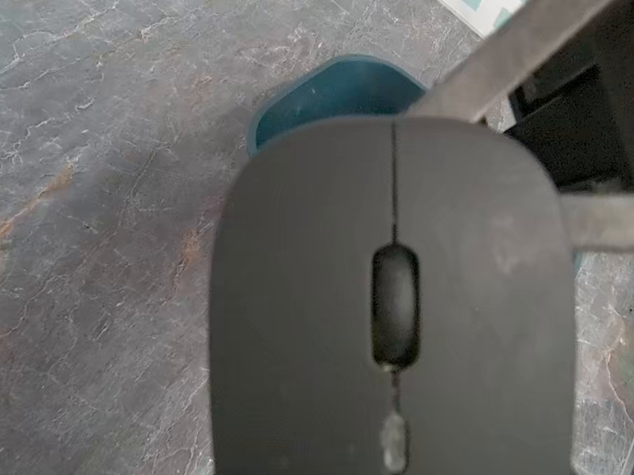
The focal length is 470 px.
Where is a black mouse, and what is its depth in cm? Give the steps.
Location: (391, 310)
Edge pixels: (210, 389), (572, 389)
Span in pixels = 572 - 210 = 362 px
Real span ≈ 5.4 cm
Distance from the camera = focal length * real span / span in pixels = 470 * 5.4 / 362 = 7.0 cm
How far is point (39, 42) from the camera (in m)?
0.373
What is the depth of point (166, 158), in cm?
35.7
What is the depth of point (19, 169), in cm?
31.8
